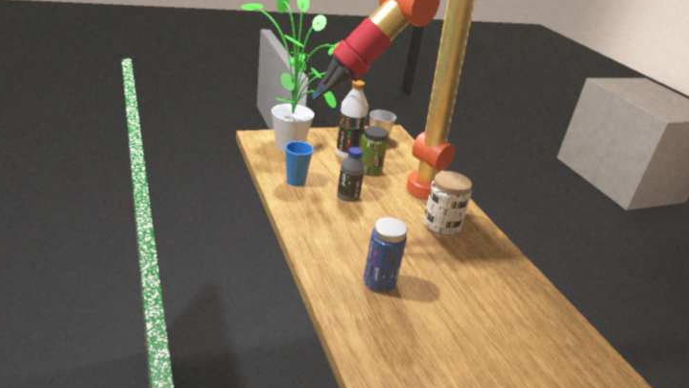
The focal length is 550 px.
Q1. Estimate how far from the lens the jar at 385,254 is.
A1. About 985 millimetres from the camera.

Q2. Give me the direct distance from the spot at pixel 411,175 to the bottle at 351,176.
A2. About 189 millimetres, straight-line.

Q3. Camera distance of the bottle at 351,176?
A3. Roughly 1254 millimetres from the viewpoint.

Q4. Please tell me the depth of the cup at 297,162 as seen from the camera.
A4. Maybe 1276 millimetres.

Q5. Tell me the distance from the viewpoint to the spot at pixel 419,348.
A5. It's about 932 millimetres away.

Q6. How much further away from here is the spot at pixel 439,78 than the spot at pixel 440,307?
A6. 175 millimetres.

